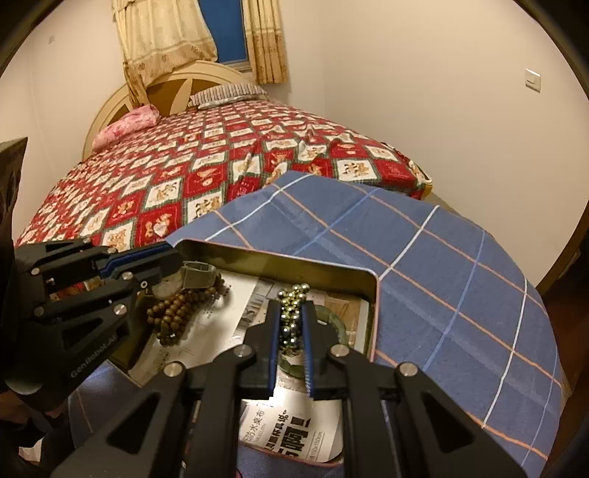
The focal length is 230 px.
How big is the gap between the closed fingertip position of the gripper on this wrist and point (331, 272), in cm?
7.4

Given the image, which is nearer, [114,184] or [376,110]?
[114,184]

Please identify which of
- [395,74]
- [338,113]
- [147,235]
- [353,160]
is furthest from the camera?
[338,113]

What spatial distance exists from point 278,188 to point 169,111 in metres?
2.04

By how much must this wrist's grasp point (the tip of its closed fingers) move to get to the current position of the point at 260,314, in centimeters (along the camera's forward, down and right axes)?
(7.7, 2.3, -2.7)

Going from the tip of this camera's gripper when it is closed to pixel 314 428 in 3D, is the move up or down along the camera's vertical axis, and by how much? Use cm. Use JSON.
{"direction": "down", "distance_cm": 9.3}

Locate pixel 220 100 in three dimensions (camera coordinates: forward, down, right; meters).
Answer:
(1.416, -1.173, -0.521)

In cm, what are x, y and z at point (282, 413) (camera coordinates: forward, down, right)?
(13.8, 12.2, -0.3)

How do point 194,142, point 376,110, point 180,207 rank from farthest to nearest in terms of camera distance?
point 376,110
point 194,142
point 180,207

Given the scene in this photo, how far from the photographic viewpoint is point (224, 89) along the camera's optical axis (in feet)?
4.65

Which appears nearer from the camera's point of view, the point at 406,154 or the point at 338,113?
the point at 406,154

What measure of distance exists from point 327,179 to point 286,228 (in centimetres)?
11.6

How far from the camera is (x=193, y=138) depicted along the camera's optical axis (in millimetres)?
741

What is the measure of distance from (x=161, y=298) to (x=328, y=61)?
2.40 m

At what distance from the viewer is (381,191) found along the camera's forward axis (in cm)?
31.9

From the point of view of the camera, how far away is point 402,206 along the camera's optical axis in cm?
29.5

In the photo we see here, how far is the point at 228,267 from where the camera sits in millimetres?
236

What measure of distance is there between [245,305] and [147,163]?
0.66m

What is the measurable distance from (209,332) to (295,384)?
9.3 centimetres

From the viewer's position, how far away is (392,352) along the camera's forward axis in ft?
0.55

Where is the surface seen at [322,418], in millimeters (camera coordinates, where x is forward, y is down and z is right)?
(132, 125, 26)

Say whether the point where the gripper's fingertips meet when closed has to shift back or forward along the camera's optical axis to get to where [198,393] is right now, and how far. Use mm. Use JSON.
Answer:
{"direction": "back", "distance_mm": 69}

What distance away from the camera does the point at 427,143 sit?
1.09m

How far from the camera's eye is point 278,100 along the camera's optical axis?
1.92 meters

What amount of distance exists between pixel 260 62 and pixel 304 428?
2319mm

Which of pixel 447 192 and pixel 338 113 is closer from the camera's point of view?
pixel 447 192

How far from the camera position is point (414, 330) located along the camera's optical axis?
6.98 inches
